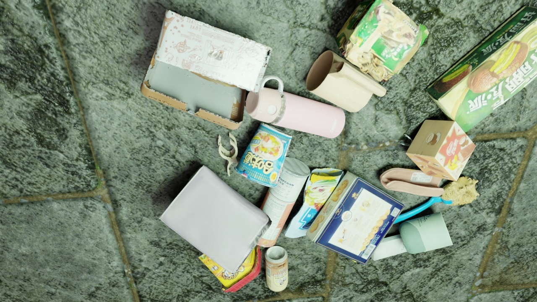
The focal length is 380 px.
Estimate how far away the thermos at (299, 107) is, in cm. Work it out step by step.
Edge pixels: (250, 91), (337, 135)
Actual size across the view ≈ 18.8 cm
Apparent size = sqrt((337 - 250)^2 + (135 - 91)^2) = 97 px
Distance = focal length * actual size / apparent size = 380 * 18.8 / 97 = 73.6 cm
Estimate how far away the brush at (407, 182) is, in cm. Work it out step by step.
Edge pixels: (379, 178), (443, 189)
Actual size across the view ≈ 15.1 cm
Apparent size = sqrt((443 - 379)^2 + (189 - 178)^2) = 65 px
Distance = focal length * actual size / apparent size = 380 * 15.1 / 65 = 88.3 cm
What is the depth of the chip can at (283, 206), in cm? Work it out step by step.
Edge pixels: (300, 160), (258, 244)
Actual size across the view ≈ 21.5 cm
Apparent size = sqrt((300 - 258)^2 + (244 - 160)^2) = 94 px
Distance = focal length * actual size / apparent size = 380 * 21.5 / 94 = 86.9 cm
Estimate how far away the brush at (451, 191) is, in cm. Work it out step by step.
Edge pixels: (397, 216), (479, 193)
Actual size across the view ≈ 21.1 cm
Apparent size = sqrt((479 - 397)^2 + (216 - 193)^2) = 85 px
Distance = focal length * actual size / apparent size = 380 * 21.1 / 85 = 94.3 cm
